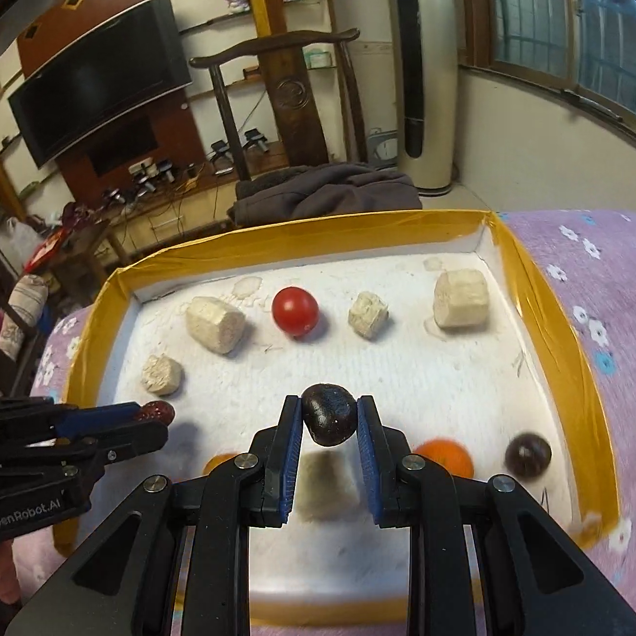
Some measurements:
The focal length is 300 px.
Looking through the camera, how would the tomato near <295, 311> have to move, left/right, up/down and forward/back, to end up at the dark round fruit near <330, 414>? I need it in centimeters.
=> right 2.0; down 4.2; back 6.7
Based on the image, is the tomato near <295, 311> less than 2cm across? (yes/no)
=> no
